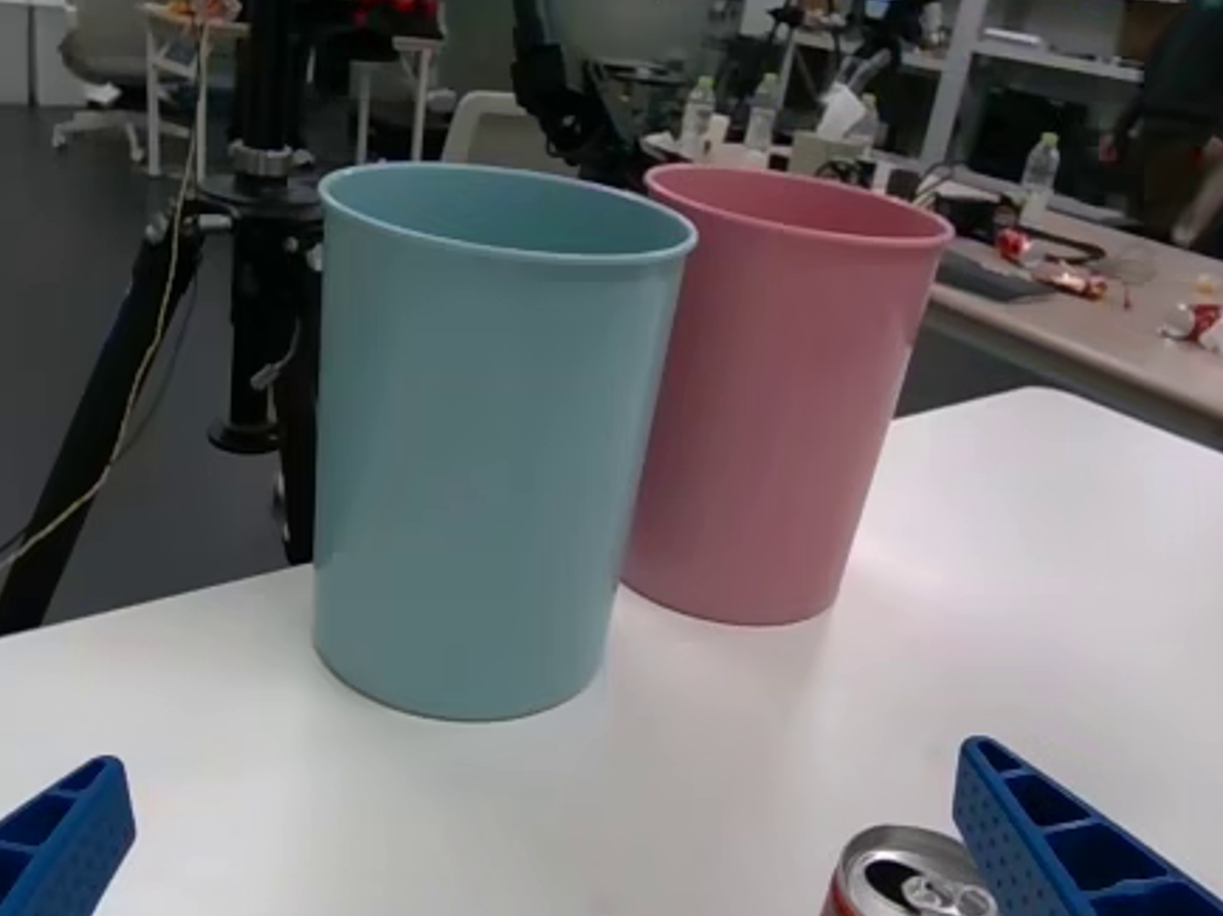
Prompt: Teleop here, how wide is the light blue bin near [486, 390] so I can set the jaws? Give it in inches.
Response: 5.6 in

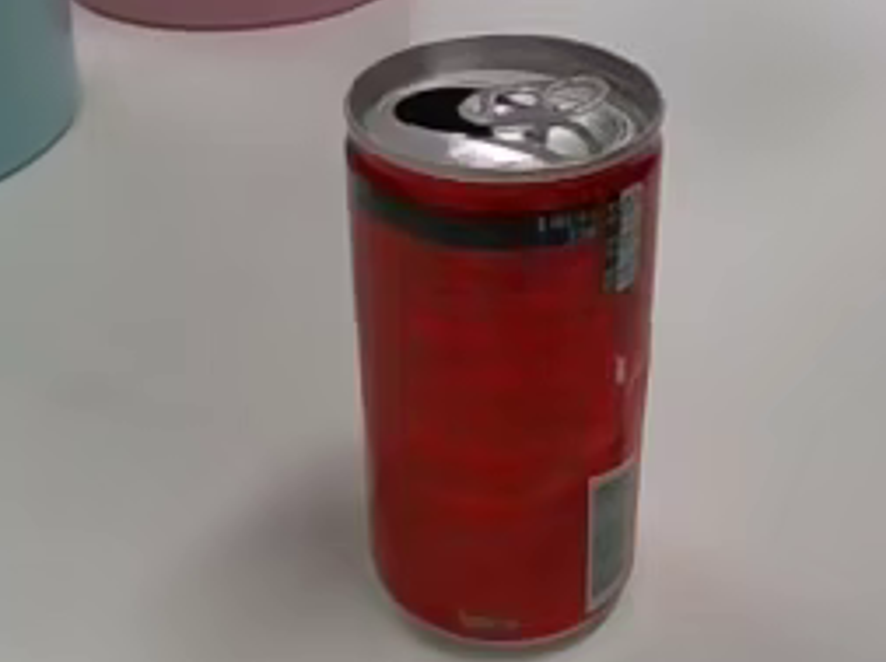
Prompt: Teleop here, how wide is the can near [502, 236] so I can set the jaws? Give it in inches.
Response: 1.9 in

